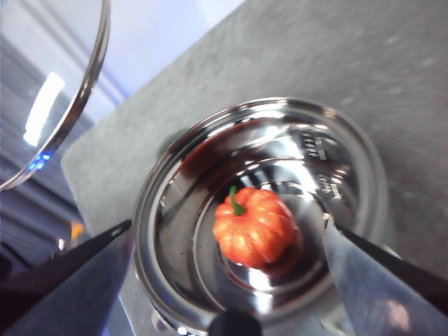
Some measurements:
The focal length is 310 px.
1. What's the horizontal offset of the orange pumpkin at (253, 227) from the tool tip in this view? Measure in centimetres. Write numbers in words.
two centimetres to the right
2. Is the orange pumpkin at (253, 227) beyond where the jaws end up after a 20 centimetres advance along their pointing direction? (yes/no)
no
